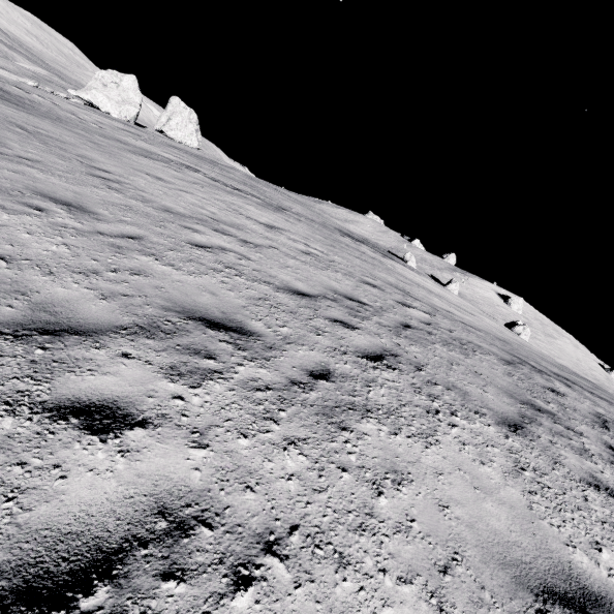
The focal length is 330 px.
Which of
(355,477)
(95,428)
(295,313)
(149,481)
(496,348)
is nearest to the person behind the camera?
(149,481)

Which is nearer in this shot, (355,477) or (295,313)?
(355,477)

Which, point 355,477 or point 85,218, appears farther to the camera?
point 85,218

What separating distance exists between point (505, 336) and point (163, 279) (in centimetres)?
1477

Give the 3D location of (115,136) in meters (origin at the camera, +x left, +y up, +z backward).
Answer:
(9.43, 8.37, -16.15)

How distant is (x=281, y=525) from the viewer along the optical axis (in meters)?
2.23

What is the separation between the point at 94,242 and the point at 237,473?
4287 mm

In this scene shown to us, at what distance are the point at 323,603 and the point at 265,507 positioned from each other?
2.06ft

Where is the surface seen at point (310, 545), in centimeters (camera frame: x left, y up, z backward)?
(-2, -157, -219)

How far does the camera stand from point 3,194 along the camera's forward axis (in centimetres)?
514

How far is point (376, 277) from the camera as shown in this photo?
1153 centimetres

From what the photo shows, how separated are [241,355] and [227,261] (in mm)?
3255

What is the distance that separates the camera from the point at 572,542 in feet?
10.4

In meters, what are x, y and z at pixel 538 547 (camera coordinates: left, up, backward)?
(-2.04, -2.12, -2.95)

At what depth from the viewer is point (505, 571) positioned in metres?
2.60

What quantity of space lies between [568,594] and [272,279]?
564 cm

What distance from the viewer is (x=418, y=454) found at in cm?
342

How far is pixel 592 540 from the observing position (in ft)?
10.9

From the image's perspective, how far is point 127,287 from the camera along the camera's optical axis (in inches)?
165

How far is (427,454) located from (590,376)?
69.0 m

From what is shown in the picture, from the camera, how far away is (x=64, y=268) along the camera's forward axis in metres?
4.02

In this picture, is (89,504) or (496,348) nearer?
(89,504)

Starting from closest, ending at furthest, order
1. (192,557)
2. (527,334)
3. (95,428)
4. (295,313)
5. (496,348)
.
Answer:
1. (192,557)
2. (95,428)
3. (295,313)
4. (496,348)
5. (527,334)
